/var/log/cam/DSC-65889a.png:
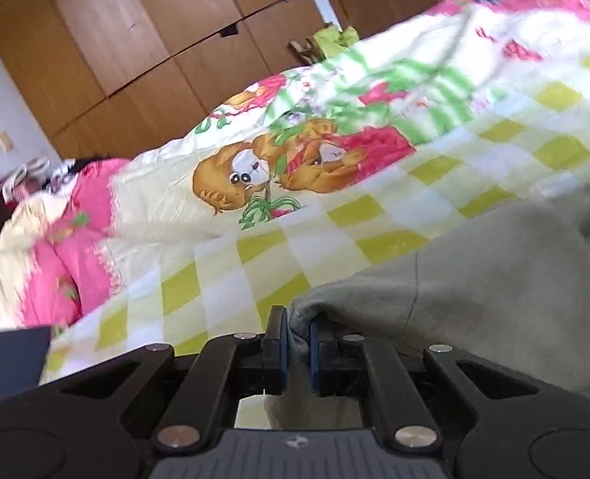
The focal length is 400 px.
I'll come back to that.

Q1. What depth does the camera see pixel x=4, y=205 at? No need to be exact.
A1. 106 centimeters or so.

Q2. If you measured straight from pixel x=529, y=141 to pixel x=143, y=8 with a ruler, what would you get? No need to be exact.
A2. Roughly 197 centimeters in a straight line.

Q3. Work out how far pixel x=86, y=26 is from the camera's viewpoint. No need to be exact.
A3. Approximately 165 centimeters.

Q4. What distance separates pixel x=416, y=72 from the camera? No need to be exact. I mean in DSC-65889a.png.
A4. Depth: 72 centimeters.

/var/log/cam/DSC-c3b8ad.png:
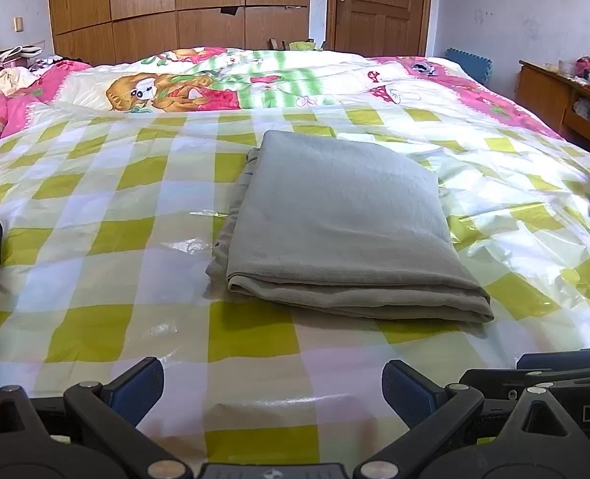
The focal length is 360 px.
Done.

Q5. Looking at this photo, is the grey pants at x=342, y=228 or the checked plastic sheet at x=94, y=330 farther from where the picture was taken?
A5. Farther: the grey pants

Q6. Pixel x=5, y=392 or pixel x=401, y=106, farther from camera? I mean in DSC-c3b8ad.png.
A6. Farther: pixel x=401, y=106

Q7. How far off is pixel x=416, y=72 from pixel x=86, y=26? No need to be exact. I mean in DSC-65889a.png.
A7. The distance is about 177 centimeters.

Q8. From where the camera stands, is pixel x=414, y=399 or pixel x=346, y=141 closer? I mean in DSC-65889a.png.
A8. Going with pixel x=414, y=399.

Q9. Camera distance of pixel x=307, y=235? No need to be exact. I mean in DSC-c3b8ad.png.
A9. Roughly 26 centimeters from the viewpoint.

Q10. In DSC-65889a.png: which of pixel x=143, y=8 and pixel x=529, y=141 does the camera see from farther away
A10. Looks like pixel x=143, y=8.

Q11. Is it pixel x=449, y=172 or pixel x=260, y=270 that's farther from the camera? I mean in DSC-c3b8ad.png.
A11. Pixel x=449, y=172 is deeper.

